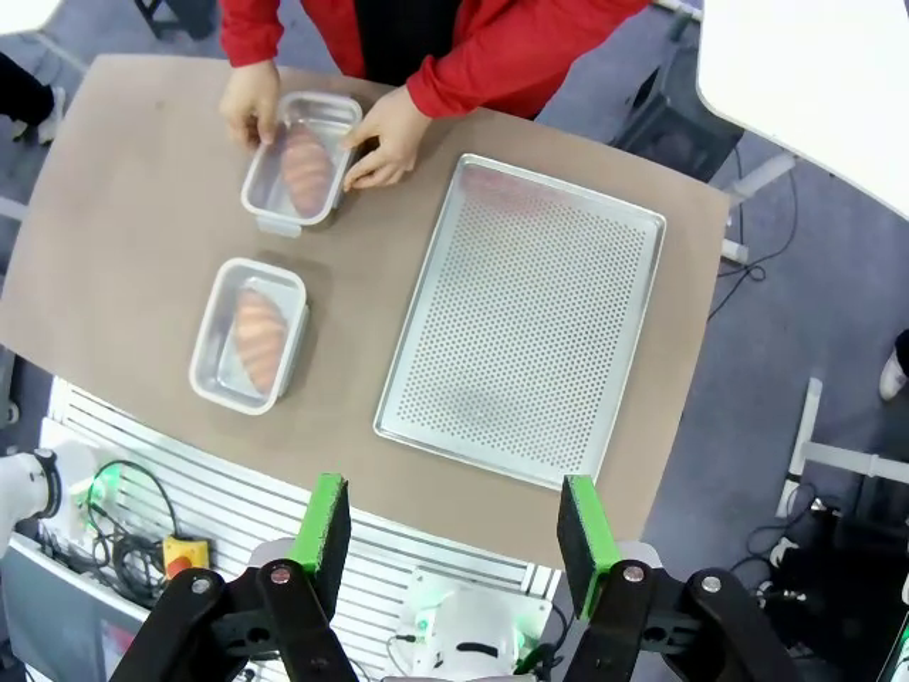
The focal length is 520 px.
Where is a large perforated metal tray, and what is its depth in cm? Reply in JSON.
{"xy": [519, 340], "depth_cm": 68.3}
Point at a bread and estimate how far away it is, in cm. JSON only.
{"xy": [260, 330], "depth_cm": 64.7}
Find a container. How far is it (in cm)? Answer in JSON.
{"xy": [219, 377], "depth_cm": 68.1}
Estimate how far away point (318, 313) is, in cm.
69.2
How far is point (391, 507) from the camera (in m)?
0.678
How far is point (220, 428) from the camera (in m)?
0.688
